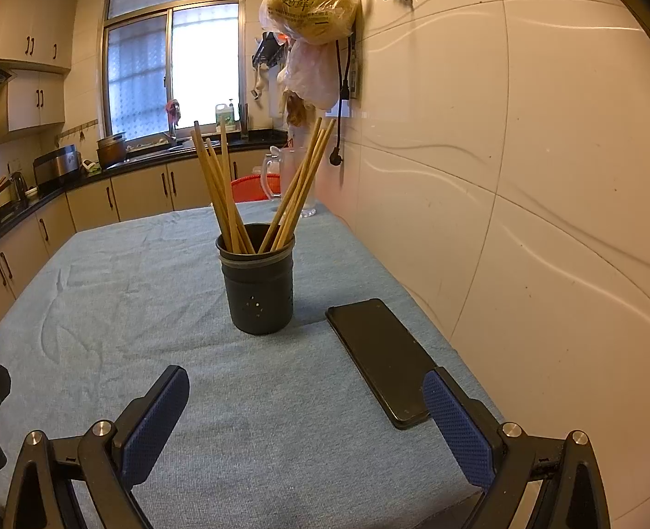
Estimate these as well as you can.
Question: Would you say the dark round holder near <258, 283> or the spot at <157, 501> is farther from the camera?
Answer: The dark round holder near <258, 283>, I'd say.

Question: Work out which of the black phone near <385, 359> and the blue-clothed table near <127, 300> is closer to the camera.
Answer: The black phone is closest.

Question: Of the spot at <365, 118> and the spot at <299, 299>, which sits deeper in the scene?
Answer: Probably the spot at <365, 118>.

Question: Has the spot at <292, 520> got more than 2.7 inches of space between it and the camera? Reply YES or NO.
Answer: YES

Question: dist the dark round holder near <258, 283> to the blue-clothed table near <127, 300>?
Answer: They're about 9.1 inches apart.

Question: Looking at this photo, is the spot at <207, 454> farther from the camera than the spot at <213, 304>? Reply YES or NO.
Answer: NO

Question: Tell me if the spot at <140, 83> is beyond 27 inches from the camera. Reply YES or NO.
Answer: YES

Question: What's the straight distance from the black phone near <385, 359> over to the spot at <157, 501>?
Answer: That's roughly 9.5 inches.

